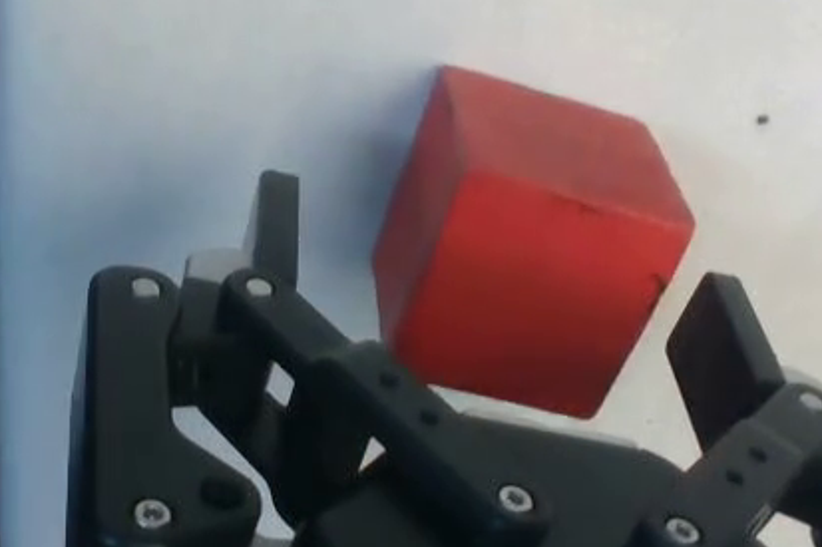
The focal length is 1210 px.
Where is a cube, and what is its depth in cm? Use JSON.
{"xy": [536, 229], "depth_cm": 22.4}
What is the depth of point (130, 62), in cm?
25.7
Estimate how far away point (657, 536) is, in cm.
13.9
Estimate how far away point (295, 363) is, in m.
0.17
